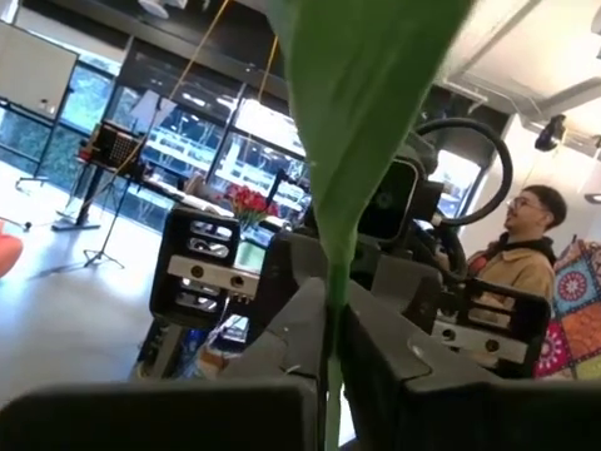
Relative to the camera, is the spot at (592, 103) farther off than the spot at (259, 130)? Nope
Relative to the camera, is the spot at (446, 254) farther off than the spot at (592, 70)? Nope
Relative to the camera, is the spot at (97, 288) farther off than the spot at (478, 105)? Nope
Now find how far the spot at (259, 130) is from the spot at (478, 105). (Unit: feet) 8.2
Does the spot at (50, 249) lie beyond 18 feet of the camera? Nope
